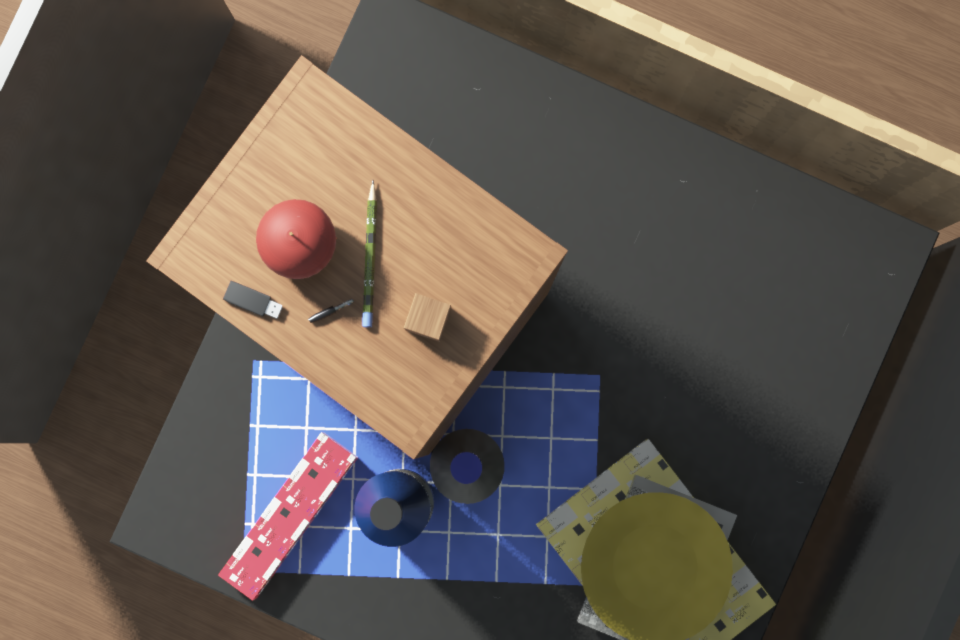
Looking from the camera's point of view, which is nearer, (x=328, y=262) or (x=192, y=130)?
(x=328, y=262)

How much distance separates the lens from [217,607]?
2.688 metres

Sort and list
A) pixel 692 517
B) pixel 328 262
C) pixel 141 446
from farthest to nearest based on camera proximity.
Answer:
pixel 141 446 > pixel 692 517 > pixel 328 262

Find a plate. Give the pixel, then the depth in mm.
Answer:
(656, 567), 1918 mm

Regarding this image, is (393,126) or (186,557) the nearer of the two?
(393,126)

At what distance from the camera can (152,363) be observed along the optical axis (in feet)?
8.901

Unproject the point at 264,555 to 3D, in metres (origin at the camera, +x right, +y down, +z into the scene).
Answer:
(-0.236, 0.258, 1.932)

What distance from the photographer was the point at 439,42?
6.590 ft

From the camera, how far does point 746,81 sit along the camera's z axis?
1.794 metres

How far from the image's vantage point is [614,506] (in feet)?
6.247

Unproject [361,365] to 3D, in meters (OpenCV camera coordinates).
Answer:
(-0.102, 0.039, 1.526)

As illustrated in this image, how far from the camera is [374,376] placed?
152.5 centimetres

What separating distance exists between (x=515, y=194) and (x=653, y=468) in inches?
13.56

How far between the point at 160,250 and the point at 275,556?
514 millimetres

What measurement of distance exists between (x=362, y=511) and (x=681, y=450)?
15.97 inches

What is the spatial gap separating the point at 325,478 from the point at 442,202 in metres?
0.507

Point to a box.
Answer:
[288, 516]

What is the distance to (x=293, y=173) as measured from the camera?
1.537 m

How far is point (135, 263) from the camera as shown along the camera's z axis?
107.22 inches
